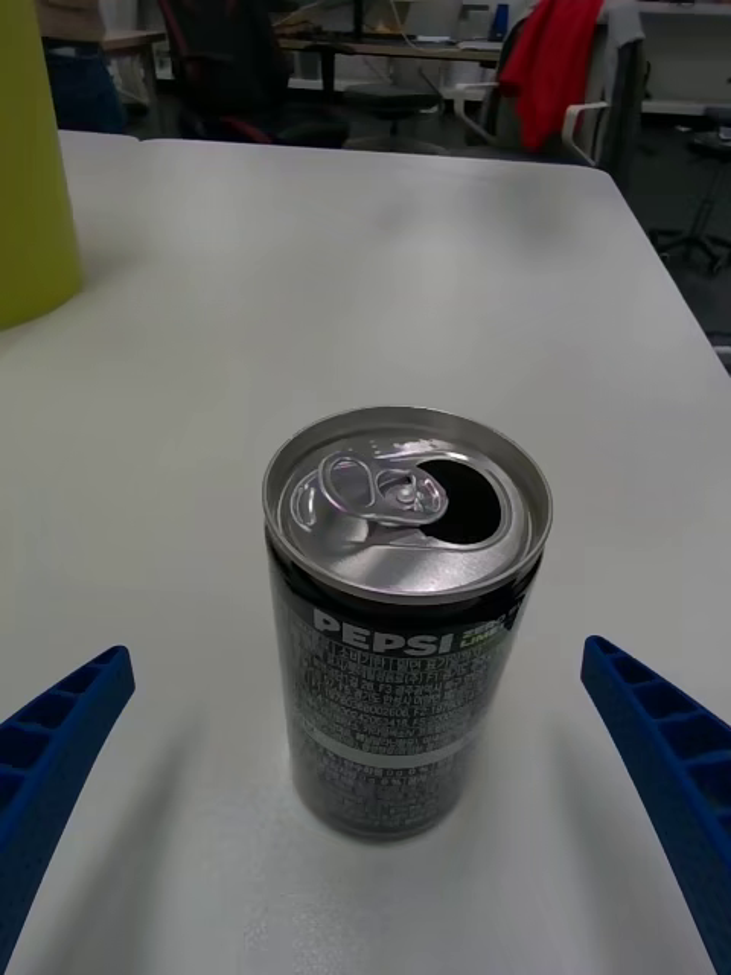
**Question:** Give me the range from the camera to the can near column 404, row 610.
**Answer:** Somewhere near 94 mm.

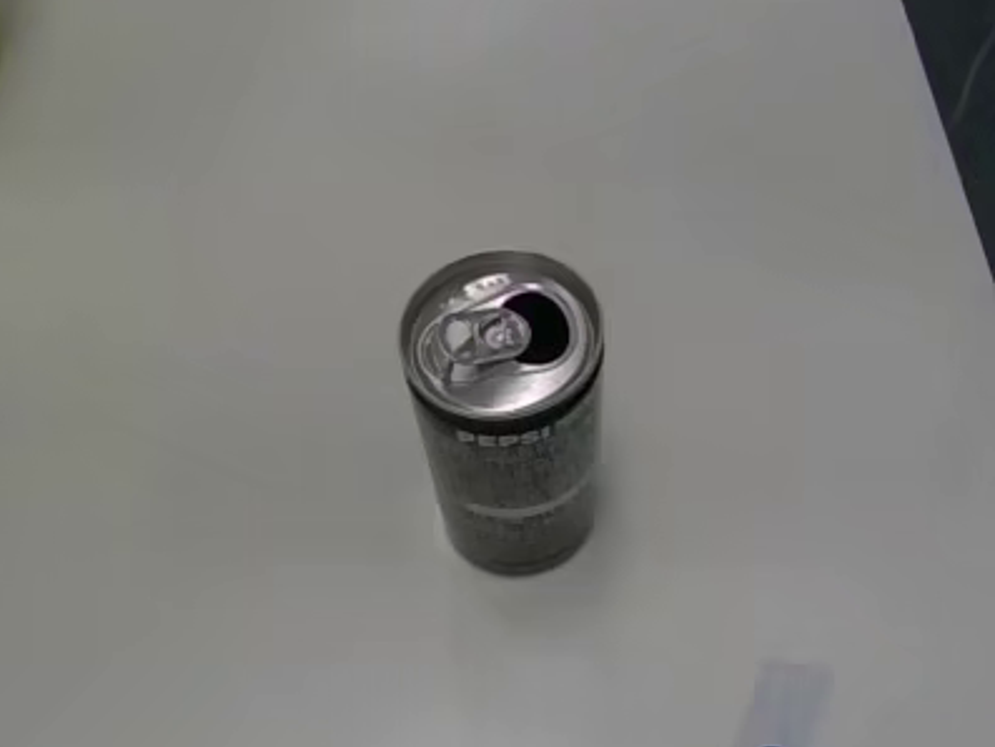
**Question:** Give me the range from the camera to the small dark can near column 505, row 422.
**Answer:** Somewhere near 244 mm.

